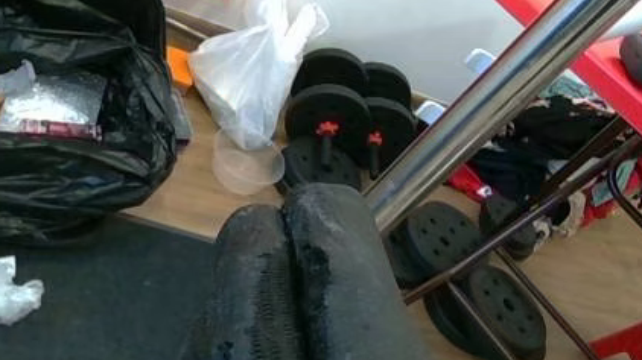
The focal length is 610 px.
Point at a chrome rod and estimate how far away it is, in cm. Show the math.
Pixel: (551, 37)
Edges: (544, 13), (582, 50)
Size in the image = sqrt((582 - 544)^2 + (50 - 13)^2) = 53 px
Physical size: about 1.4 cm
Depth = focal length * physical size / size in the image = 610 * 1.4 / 53 = 16.1 cm
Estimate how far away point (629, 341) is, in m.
1.322
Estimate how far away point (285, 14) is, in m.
1.321
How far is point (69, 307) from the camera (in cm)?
89.6
